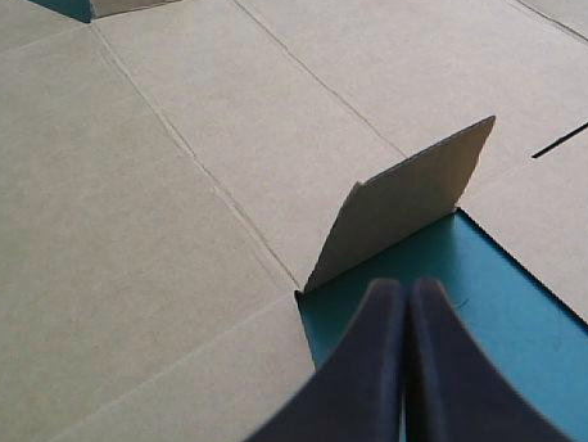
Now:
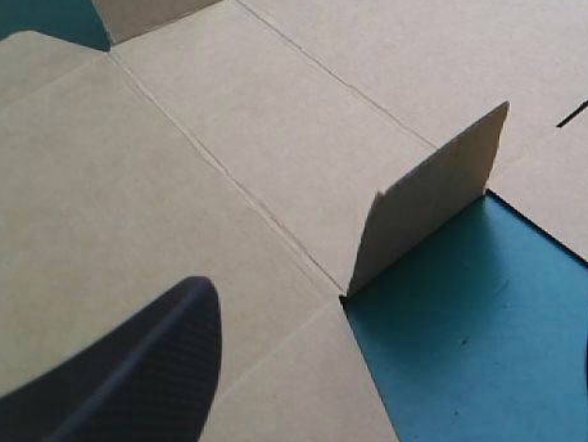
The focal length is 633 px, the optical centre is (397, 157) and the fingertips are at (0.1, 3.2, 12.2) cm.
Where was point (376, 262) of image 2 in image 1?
[339, 261]
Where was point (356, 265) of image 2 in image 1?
[319, 259]
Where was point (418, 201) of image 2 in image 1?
[392, 202]
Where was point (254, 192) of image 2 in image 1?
[221, 178]
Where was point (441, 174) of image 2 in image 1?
[418, 178]
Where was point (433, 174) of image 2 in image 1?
[411, 176]
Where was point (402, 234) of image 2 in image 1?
[371, 234]
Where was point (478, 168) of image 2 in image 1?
[453, 182]
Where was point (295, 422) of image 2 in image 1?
[230, 411]
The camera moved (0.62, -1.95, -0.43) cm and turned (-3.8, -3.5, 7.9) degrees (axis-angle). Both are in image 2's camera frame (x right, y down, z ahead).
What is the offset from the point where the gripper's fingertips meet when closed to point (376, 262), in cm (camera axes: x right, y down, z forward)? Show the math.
Match in image 1: (339, 261)
Lens distortion: small
Without the rotation = (339, 261) rotated by (3.8, 3.5, -7.9) degrees = (390, 222)
Shift in y = 222 - 262 = -40 px
Pixels from centre = 222 - 157 = 65 px
Depth = (focal length * move down - pixels from centre * move ahead) / shift = (633 * (-1.95) - 65 * (-0.43)) / (-40) = (-1234.35 - (-27.95)) / (-40) = -1206.4 / (-40) = 30.2 cm
Right of the camera = (x - centre x) * depth / focal length = (376 - 397) * 30.2 / 633 = -1.0 cm
Down from the camera = (y - centre y) * depth / focal length = (262 - 157) * 30.2 / 633 = 5.0 cm
Offset = (right, down, depth) - fingertips = (-1.0, 5.0, 30.2) - (0.1, 3.2, 12.2) = (-1.1, 1.8, 18.0) cm
If I closed now, would that point be between the fingertips? no
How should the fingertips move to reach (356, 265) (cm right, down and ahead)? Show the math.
Match in image 1: (319, 259)
Lens distortion: small
Without the rotation = (319, 259) rotated by (3.8, 3.5, -7.9) degrees = (370, 223)
Shift in y = 223 - 265 = -42 px
Pixels from centre = 223 - 157 = 66 px
Depth = (focal length * move down - pixels from centre * move ahead) / shift = (633 * (-1.95) - 66 * (-0.43)) / (-42) = (-1234.35 - (-28.38)) / (-42) = -1205.97 / (-42) = 28.7 cm
Right of the camera = (x - centre x) * depth / focal length = (356 - 397) * 28.7 / 633 = -1.9 cm
Down from the camera = (y - centre y) * depth / focal length = (265 - 157) * 28.7 / 633 = 4.9 cm
Offset = (right, down, depth) - fingertips = (-1.9, 4.9, 28.7) - (0.1, 3.2, 12.2) = (-2.0, 1.7, 16.5) cm
If I closed now, would that point be between the fingertips? no
